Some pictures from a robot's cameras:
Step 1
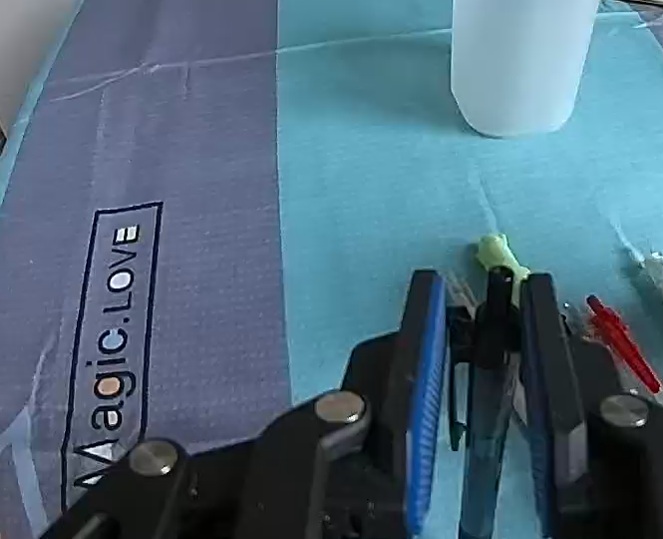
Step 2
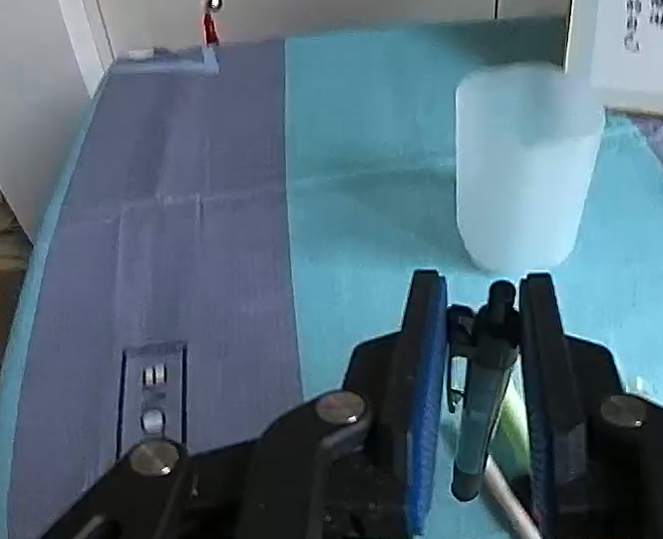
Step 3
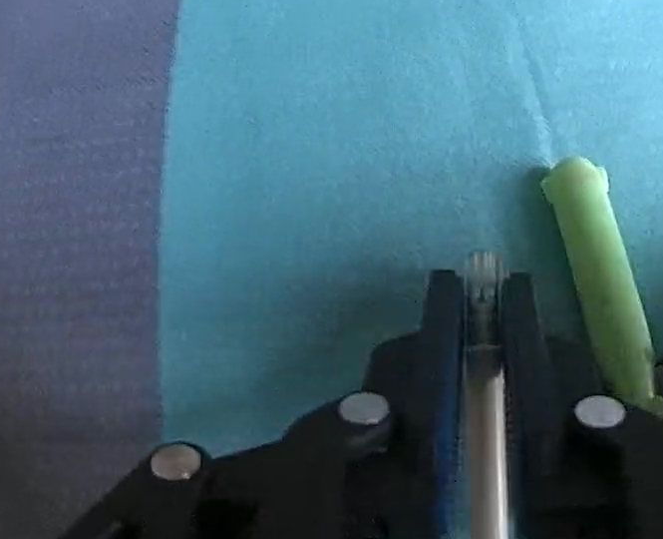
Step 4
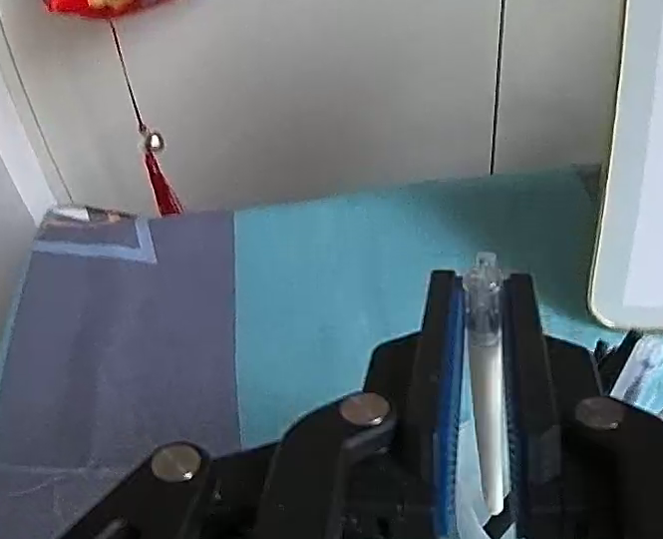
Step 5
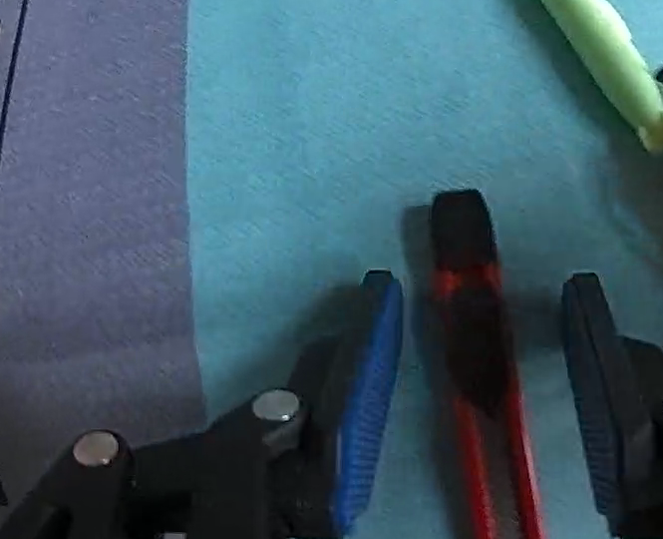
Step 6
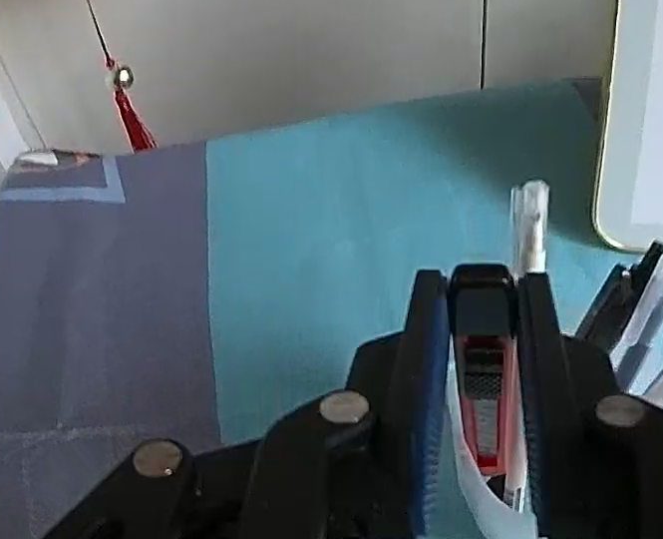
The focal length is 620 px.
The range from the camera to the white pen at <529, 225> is 167 millimetres.
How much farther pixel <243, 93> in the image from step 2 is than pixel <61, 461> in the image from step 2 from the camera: 177 millimetres.
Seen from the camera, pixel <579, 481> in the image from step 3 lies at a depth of 71 millimetres.
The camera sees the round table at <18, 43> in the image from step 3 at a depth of 165 millimetres.
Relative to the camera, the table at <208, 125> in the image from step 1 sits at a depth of 333 millimetres.
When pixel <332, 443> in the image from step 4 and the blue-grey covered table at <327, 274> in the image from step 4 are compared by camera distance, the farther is the blue-grey covered table at <327, 274> in the image from step 4.
